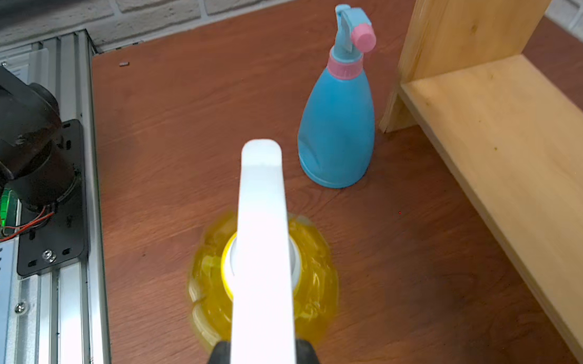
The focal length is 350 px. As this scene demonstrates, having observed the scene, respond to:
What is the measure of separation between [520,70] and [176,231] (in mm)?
417

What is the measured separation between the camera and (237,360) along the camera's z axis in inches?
2.84

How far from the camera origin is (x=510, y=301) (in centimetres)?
35.5

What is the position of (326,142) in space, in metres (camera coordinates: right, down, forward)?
(0.034, -0.038, 0.362)

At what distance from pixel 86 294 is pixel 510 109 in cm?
47.2

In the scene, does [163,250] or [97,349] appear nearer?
[97,349]

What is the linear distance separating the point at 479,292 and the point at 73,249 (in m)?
0.412

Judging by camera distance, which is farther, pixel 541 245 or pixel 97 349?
pixel 97 349

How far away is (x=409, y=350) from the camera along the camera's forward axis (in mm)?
332

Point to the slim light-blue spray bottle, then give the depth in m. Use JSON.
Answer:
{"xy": [336, 124], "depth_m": 0.346}

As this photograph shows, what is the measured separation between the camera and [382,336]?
1.107 ft

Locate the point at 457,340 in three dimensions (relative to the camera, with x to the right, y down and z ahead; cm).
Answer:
(14.7, 13.1, 33.8)

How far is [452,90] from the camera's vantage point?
15.52 inches

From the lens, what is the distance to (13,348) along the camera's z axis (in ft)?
1.065

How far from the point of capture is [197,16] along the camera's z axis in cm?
64.9

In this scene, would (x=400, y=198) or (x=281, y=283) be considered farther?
(x=400, y=198)

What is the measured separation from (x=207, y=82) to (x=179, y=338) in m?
0.329

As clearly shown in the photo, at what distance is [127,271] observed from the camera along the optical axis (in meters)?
0.366
